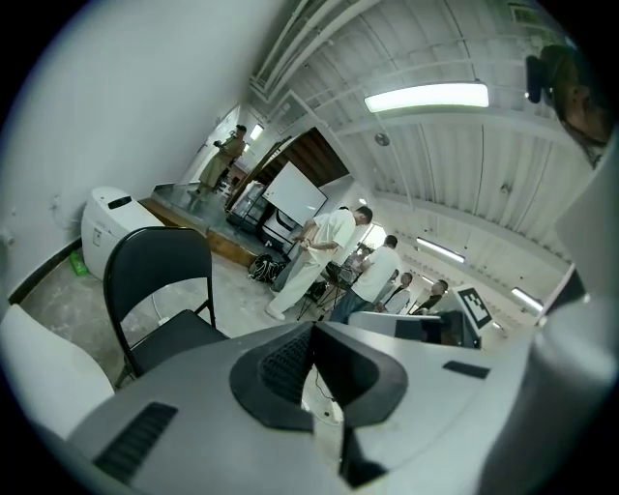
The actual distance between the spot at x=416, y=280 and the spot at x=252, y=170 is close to 6.20 m.
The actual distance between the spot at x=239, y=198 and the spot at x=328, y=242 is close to 2.48 m.
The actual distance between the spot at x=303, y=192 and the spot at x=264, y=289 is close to 2.06 m.
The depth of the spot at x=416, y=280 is 4.43 m.
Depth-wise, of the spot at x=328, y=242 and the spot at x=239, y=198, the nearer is the spot at x=328, y=242.
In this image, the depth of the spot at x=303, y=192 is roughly 2.94 m.
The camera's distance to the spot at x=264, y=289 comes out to 2.10 m.
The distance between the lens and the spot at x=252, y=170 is 3.45 m.
